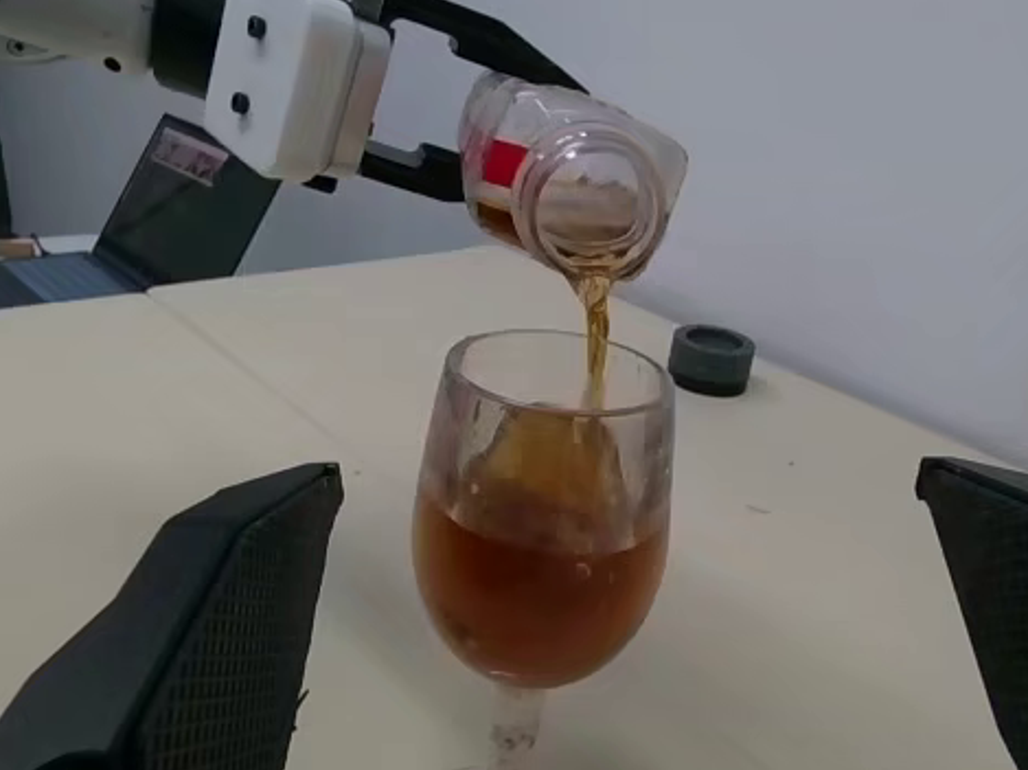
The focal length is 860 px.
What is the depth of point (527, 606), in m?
0.198
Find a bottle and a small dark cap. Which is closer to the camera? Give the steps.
Bottle: pixel (570, 165), depth ≈ 21.0 cm
Small dark cap: pixel (713, 354), depth ≈ 61.9 cm
Comparison: 21.0 < 61.9
Closer to the camera: bottle
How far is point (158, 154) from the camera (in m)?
1.036
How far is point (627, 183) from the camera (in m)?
0.213
